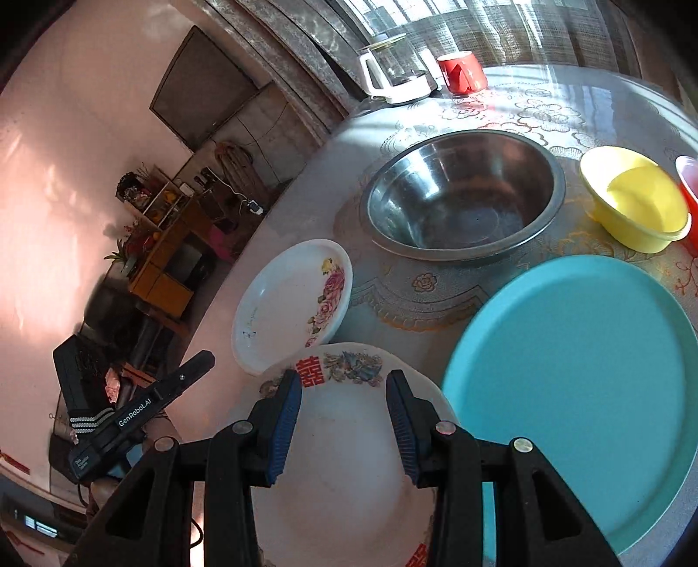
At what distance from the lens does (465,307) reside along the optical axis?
0.183 meters

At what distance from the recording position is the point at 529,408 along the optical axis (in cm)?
12.0

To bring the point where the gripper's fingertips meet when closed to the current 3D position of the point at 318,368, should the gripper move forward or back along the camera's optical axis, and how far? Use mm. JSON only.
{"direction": "forward", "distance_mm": 52}

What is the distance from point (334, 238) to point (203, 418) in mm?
276

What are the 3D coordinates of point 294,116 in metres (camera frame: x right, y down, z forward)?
(-0.262, -1.008, 1.159)

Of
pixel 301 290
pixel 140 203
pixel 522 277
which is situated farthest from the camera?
pixel 140 203

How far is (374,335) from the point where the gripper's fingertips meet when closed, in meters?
0.088

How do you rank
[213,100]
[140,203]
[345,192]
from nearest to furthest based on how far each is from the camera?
[345,192] → [213,100] → [140,203]

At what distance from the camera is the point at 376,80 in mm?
419

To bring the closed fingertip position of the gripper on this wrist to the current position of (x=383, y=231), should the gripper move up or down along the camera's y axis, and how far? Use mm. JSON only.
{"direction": "up", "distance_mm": 93}

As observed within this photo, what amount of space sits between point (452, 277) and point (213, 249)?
9.530 feet

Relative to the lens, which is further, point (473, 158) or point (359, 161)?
point (359, 161)

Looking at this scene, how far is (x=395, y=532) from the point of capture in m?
0.114

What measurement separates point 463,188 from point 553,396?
20.6 centimetres

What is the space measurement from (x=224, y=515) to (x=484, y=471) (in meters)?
0.072

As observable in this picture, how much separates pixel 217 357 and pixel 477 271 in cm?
32.1

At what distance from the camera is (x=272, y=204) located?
1.610m

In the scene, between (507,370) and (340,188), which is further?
(340,188)

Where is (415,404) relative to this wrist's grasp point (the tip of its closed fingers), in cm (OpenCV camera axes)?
(2.4, -0.1, -4.1)

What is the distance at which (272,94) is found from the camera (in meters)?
1.056

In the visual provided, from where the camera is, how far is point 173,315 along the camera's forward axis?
2.280 m

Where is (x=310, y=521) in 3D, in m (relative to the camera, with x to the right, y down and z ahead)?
(-0.024, 0.156, 0.145)

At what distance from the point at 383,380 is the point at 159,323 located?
8.883ft

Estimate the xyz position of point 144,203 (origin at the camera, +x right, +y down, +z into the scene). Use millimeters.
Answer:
(-2131, -1083, 2139)

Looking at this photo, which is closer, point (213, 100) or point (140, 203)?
point (213, 100)

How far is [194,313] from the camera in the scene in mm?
2363

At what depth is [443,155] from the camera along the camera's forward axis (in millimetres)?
223
